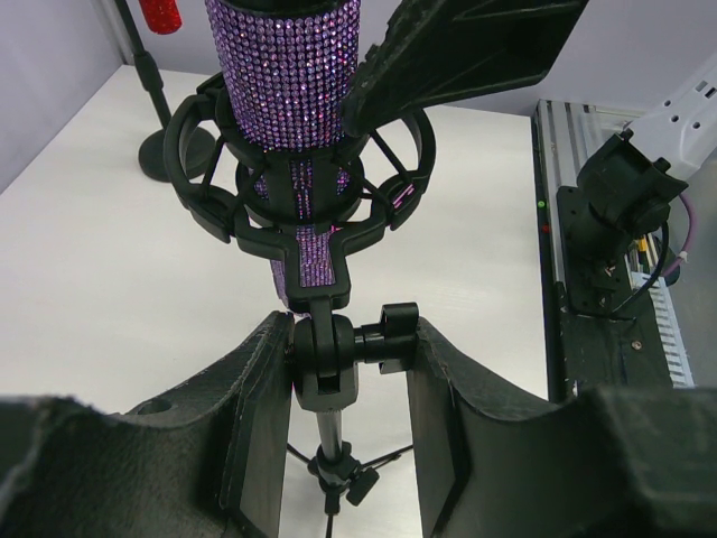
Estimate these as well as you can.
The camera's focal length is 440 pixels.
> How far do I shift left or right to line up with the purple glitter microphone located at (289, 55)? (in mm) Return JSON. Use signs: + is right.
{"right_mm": -14}
